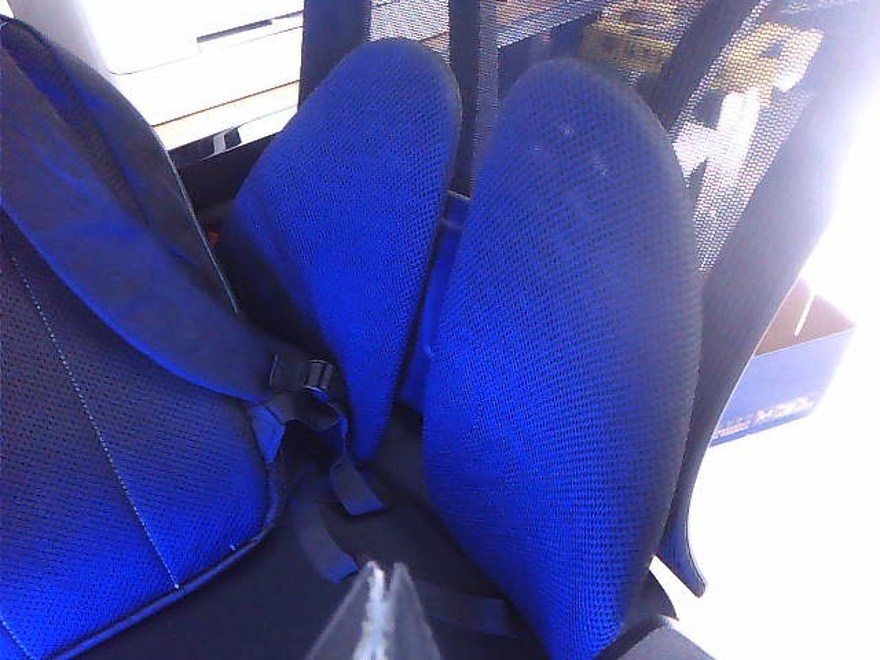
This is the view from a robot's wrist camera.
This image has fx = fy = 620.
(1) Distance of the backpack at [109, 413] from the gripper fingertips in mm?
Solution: 406 millimeters
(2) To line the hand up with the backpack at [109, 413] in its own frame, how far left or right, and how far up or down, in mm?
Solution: 230 millimeters left; 195 millimeters down
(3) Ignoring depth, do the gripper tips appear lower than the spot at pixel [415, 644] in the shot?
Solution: no
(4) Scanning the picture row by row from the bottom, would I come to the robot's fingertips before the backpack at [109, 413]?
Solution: yes
